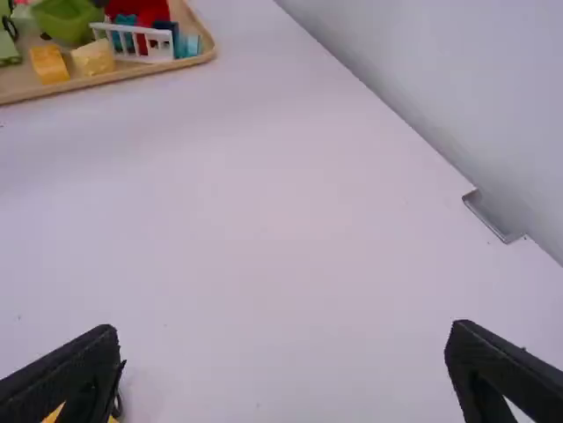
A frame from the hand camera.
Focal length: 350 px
If you stretched a string from the spot at pixel (163, 183) straight to the green tub located at (66, 17), how long would it be, in metres? A rough figure will do. Number only.
0.29
Tell me if the wall located at (423, 70) is beyond 0.3 meters from the camera. (Y/N)
Y
Let me know the depth of the wooden tray located at (132, 78). Give it in metres. A rough figure will do. Number only.
0.44
Can you tell if the spot at pixel (163, 183) is closer to the camera than the green tub located at (66, 17)? (Y/N)
Y
